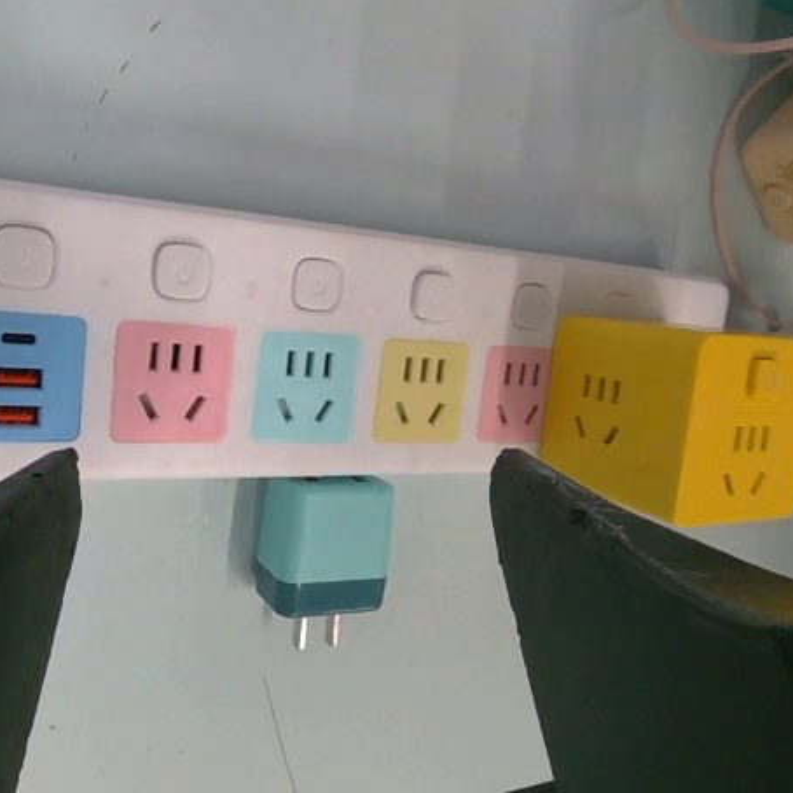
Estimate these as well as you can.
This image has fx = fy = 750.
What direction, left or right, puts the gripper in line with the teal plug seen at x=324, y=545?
right
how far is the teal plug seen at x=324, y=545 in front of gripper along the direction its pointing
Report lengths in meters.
0.033m
